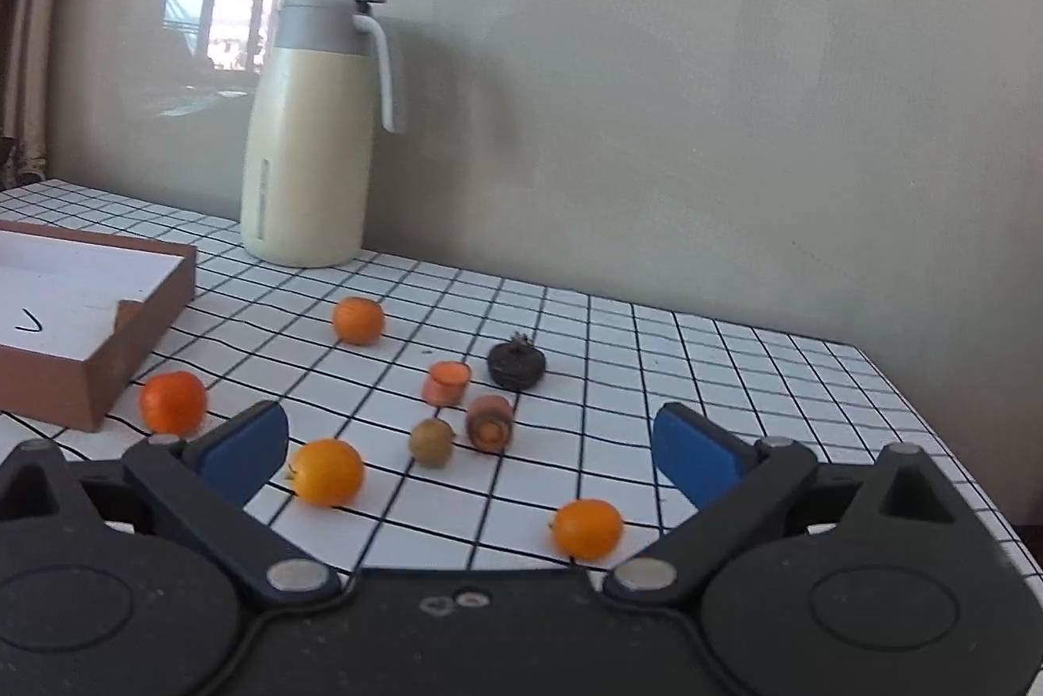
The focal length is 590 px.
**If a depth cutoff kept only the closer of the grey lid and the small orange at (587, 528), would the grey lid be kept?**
no

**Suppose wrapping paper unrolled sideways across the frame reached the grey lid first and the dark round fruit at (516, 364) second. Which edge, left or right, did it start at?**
left

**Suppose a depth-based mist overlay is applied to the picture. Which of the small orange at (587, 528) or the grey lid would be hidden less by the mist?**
the small orange

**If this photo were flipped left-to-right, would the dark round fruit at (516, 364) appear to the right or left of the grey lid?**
left

